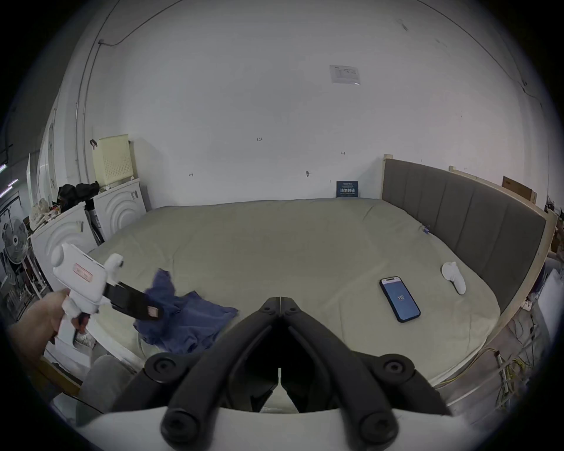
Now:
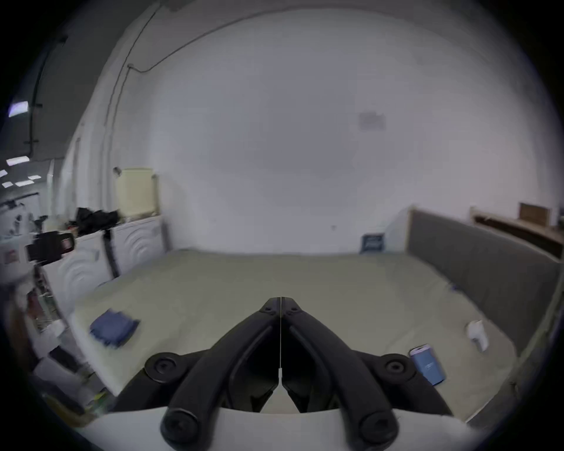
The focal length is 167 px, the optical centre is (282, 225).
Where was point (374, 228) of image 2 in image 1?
[347, 176]
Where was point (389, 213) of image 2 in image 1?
[363, 161]
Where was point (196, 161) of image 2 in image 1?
[170, 119]
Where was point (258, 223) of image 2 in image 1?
[232, 172]
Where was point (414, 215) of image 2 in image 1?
[387, 164]
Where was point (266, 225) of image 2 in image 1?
[240, 173]
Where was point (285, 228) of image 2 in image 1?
[259, 176]
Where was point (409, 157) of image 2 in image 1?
[385, 110]
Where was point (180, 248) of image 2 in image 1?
[159, 206]
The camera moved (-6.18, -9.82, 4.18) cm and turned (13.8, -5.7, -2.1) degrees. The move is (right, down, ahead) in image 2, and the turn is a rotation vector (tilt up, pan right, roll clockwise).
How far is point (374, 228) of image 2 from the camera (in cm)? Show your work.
In image 1: (347, 176)
Lens distortion: too large to triangulate
Depth ≈ 115.0 cm
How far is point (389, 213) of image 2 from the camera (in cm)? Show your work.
In image 1: (363, 161)
Lens distortion: too large to triangulate
Depth ≈ 110.5 cm
